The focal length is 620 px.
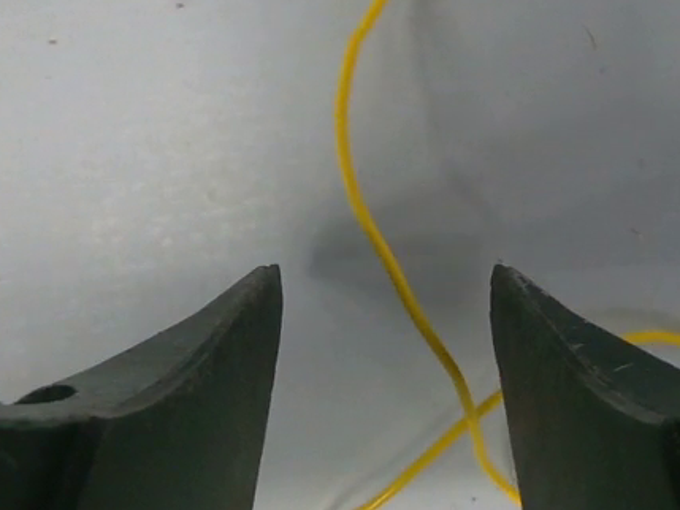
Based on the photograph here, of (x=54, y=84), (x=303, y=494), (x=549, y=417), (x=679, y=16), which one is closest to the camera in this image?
(x=549, y=417)

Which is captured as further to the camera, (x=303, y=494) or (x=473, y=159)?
(x=303, y=494)

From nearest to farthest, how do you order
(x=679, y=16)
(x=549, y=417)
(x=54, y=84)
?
(x=549, y=417) → (x=679, y=16) → (x=54, y=84)

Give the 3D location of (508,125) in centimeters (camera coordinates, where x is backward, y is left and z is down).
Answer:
(-14.6, -4.1, -3.1)

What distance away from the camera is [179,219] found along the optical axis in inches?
6.42

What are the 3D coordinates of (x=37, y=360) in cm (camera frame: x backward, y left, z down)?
(-18.2, 8.4, 2.9)

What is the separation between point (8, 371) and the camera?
18.4 centimetres

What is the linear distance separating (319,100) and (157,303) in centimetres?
7.0

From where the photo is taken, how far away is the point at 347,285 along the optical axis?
163 millimetres

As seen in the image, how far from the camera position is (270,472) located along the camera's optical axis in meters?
0.18

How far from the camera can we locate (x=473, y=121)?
14.6 centimetres

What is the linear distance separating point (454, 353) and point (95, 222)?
0.10m

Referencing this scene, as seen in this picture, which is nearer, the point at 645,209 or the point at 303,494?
the point at 645,209

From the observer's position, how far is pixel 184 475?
86 mm

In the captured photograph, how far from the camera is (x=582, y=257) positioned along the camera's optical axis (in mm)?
154

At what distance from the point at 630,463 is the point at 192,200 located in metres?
0.12

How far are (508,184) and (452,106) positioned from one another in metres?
0.02

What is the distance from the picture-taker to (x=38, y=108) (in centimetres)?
15.8

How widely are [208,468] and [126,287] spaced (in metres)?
0.09

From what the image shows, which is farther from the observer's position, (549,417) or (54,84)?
(54,84)

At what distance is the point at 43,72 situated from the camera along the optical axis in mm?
155

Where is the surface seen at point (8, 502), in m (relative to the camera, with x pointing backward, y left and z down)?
(-0.054, 0.027, 0.020)

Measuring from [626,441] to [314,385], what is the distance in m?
0.12
